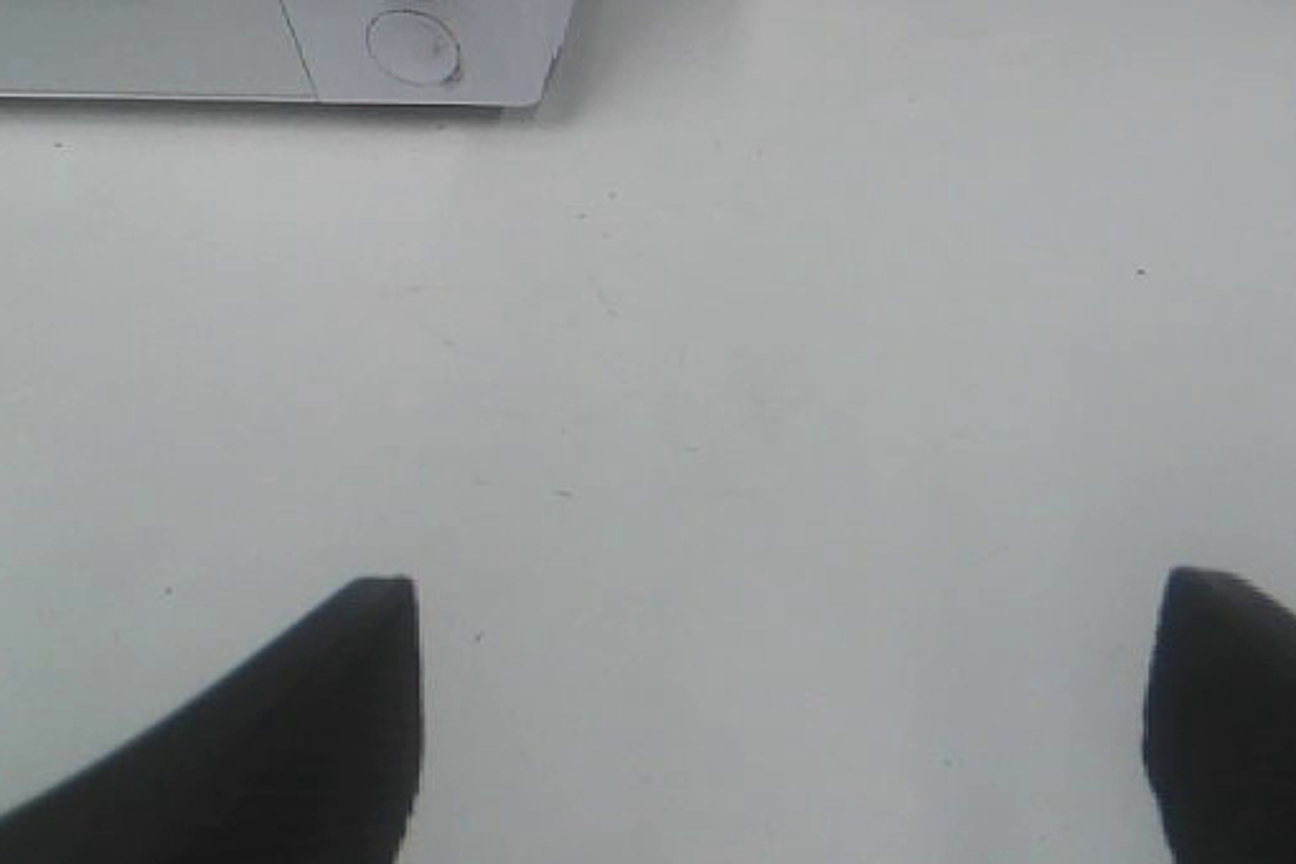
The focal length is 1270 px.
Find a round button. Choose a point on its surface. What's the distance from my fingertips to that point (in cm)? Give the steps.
Where the fingertips would meet: at (786, 664), depth ≈ 12.0 cm
Round button: at (410, 41), depth ≈ 50.0 cm
Forward = object depth - fingertip depth = 50.0 - 12.0 = 38.0 cm
Right of the fingertips ≈ -14.7 cm
Down from the fingertips ≈ -14.6 cm
Straight-line distance = √(forward² + right² + down²) = √(38.0² + (-14.7)² + (-14.6)²) = 43.3 cm
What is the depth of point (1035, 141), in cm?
53.4
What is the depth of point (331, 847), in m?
0.098
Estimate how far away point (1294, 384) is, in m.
0.448
